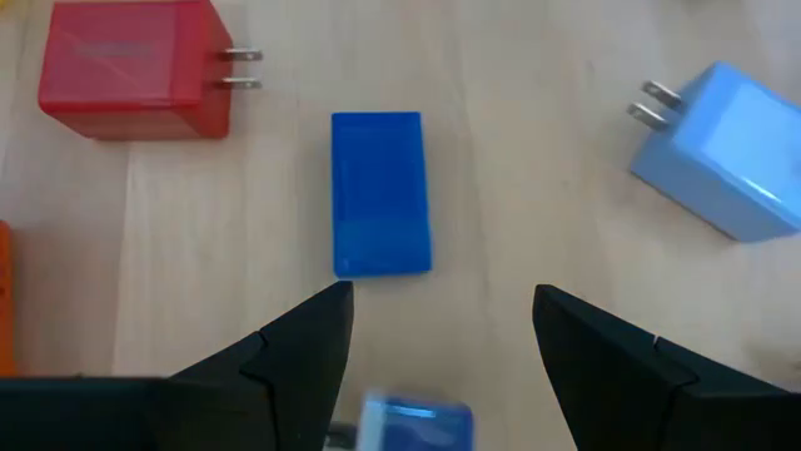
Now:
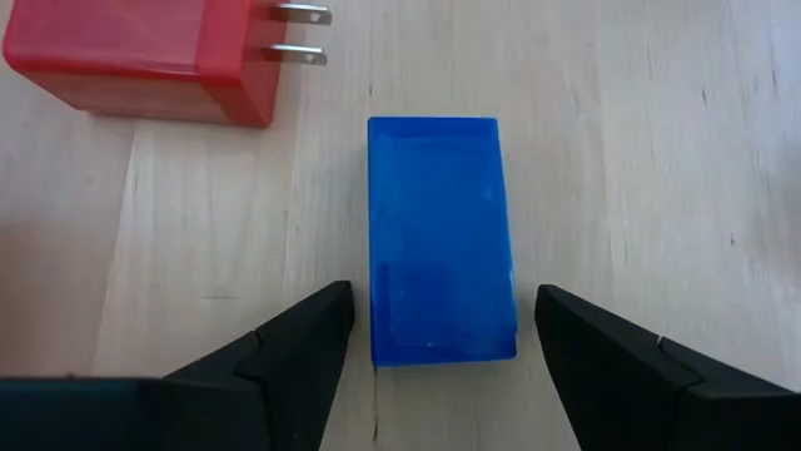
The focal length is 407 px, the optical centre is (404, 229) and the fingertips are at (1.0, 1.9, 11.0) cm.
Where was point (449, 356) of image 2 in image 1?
[388, 272]
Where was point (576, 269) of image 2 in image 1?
[462, 214]
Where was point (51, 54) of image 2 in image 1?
[68, 100]
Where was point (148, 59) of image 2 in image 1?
[135, 97]
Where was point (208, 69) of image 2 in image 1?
[179, 100]
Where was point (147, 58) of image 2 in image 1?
[134, 96]
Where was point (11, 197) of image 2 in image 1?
[43, 207]
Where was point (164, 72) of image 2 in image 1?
[148, 105]
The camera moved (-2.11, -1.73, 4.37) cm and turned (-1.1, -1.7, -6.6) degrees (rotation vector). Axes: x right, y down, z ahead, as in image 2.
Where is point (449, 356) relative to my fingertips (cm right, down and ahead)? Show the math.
Same point in image 1: (388, 272)
Lens distortion: small
Corrected for the turn = (388, 272) rotated by (1.1, 1.7, 6.6) degrees = (396, 263)
Shift in y = 263 - 356 = -93 px
Pixels from centre = 263 - 229 = 34 px
Depth = (focal length × move down - pixels from centre × move ahead) / shift = (407 × (-1.73) - 34 × 4.37) / (-93) = (-704.11 - 148.58) / (-93) = -852.69 / (-93) = 9.2 cm
Right of the camera = (x - centre x) × depth / focal length = (449 - 404) × 9.2 / 407 = 1.0 cm
Down from the camera = (y - centre y) × depth / focal length = (356 - 229) × 9.2 / 407 = 2.9 cm
From the fingertips = (right, down, depth) - fingertips = (1.0, 2.9, 9.2) - (1.0, 1.9, 11.0) = (0.0, 1.0, -1.8) cm
If I closed now, would that point be between the fingertips? yes
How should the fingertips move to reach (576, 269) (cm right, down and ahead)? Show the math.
Same point in image 1: (462, 214)
Lens distortion: small
Corrected for the turn = (462, 214) rotated by (1.1, 1.7, 6.6) degrees = (476, 214)
Shift in x = 476 - 576 = -100 px
Pixels from centre = 476 - 404 = 72 px
Depth = (focal length × move right - pixels from centre × move ahead) / shift = (407 × (-2.11) - 72 × 4.37) / (-100) = (-858.77 - 314.64) / (-100) = -1173.41 / (-100) = 11.7 cm
Right of the camera = (x - centre x) × depth / focal length = (576 - 404) × 11.7 / 407 = 4.9 cm
Down from the camera = (y - centre y) × depth / focal length = (269 - 229) × 11.7 / 407 = 1.1 cm
From the fingertips = (right, down, depth) - fingertips = (4.9, 1.1, 11.7) - (1.0, 1.9, 11.0) = (3.9, -0.8, 0.7) cm
If I closed now, would that point be between the fingertips? maybe
